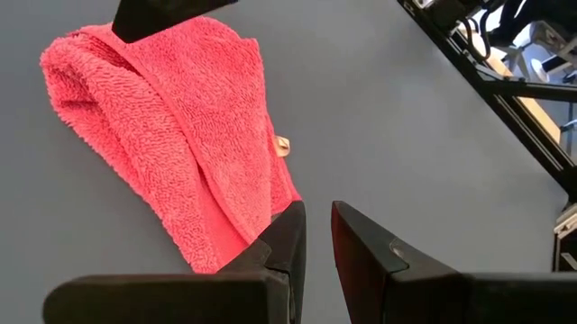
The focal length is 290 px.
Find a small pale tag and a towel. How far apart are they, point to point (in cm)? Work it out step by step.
Small pale tag: at (281, 143), depth ≈ 27.8 cm
Towel: at (171, 135), depth ≈ 21.2 cm
Difference across the image ≈ 7.8 cm
Depth difference = 27.8 - 21.2 = 6.6 cm
Straight-line distance = √(difference across the image² + depth difference²) = √(7.8² + 6.6²) = 10.2 cm
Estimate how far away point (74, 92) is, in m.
0.20
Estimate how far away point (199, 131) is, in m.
0.22
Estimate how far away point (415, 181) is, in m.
0.35
